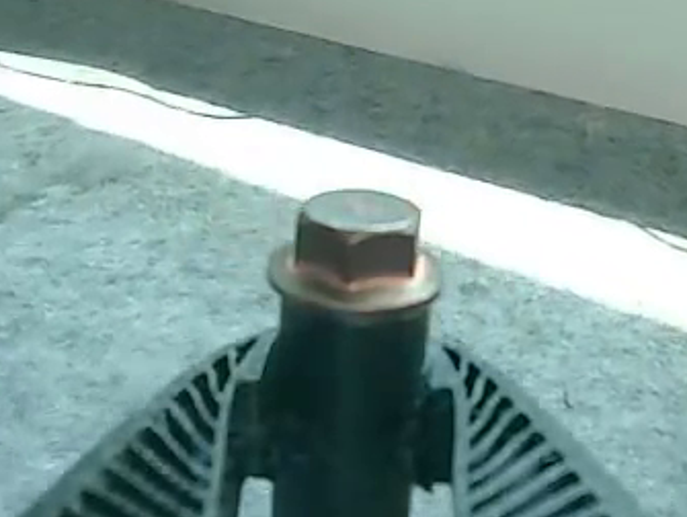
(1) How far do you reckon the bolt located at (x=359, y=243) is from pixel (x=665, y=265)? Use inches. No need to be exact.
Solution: 11 in.
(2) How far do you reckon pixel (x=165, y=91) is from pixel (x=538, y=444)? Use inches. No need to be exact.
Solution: 16 in.
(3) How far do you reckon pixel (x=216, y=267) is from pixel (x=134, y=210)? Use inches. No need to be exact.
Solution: 2 in.
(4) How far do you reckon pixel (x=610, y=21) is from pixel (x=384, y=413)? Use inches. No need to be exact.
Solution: 15 in.
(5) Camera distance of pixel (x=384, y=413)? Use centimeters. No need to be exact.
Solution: 11 cm.
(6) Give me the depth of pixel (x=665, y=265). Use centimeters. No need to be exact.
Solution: 36 cm.
